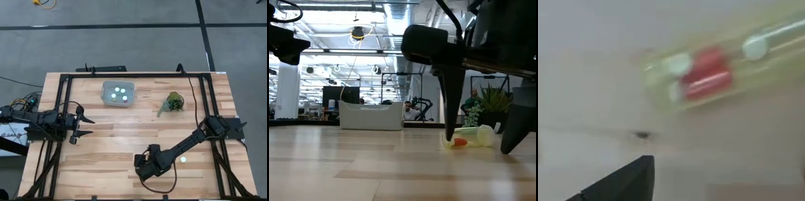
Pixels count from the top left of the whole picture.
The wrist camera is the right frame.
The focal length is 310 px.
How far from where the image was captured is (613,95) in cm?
12.8

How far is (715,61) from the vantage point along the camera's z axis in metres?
0.112

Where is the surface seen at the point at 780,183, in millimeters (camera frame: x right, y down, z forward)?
(41, 31, 110)

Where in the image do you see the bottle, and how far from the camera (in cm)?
[744,46], 10.9 cm

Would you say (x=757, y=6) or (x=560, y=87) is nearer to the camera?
(x=757, y=6)

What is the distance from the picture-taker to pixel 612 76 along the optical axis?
127 mm

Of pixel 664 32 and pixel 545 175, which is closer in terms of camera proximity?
pixel 664 32

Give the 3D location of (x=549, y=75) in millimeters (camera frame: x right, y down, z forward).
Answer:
(-51, -10, 137)

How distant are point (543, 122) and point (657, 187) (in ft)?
0.191

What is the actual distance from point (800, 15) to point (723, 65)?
0.102 ft

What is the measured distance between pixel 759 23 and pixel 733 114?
3.4 centimetres

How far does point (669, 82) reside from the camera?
0.392 ft

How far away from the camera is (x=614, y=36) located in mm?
124

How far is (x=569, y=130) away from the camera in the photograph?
13.7 centimetres

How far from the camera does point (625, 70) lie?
12.5 cm

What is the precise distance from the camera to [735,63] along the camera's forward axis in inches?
4.34
